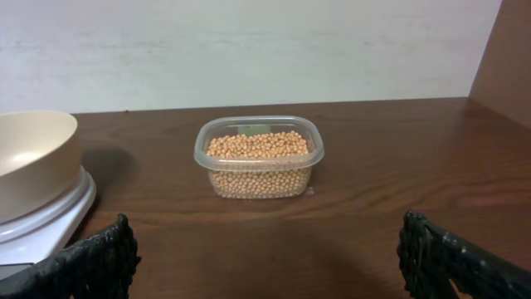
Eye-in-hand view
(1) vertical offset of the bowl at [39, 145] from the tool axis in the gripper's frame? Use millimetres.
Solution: Down 72 mm
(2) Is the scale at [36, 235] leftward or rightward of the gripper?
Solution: Left
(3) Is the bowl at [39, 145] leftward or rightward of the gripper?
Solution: Left
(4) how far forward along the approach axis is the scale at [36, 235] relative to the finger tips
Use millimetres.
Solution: About 140 mm
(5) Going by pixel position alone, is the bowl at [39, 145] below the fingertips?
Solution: No
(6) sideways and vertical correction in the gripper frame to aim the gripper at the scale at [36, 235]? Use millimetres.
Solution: Left 236 mm; down 126 mm
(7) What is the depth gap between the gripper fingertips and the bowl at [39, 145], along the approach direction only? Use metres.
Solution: About 0.247 m
